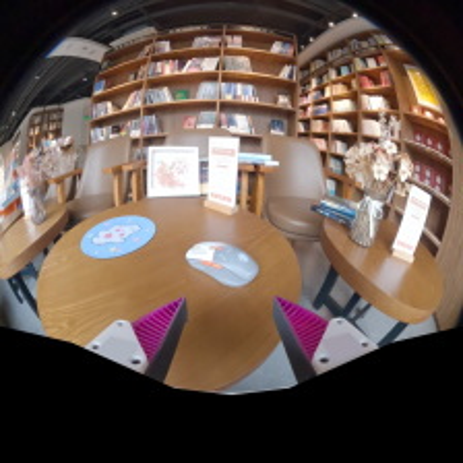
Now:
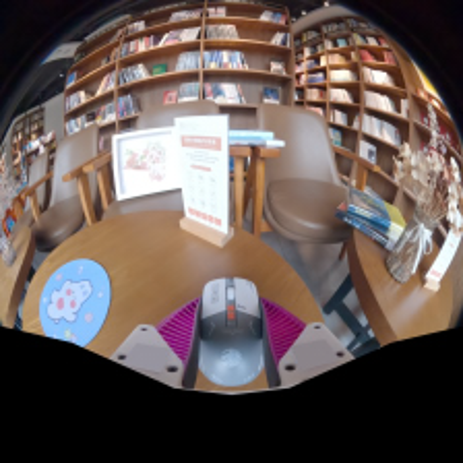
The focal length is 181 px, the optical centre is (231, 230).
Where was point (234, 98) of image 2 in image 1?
[245, 128]
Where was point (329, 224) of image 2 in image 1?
[312, 223]
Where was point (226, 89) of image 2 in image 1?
[238, 120]
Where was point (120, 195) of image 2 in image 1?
[151, 193]
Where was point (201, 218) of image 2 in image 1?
[218, 198]
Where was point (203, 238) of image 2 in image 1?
[218, 211]
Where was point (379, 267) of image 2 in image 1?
[342, 236]
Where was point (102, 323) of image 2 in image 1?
[147, 241]
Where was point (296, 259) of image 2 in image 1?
hidden
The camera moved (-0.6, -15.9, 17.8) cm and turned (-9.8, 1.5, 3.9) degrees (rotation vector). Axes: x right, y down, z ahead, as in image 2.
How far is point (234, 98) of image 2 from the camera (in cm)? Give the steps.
Same point in image 1: (245, 128)
Lens distortion: too large to triangulate
Estimated depth ≈ 133.7 cm
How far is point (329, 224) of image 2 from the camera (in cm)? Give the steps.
Same point in image 1: (312, 223)
Lens distortion: too large to triangulate
Estimated depth ≈ 55.9 cm
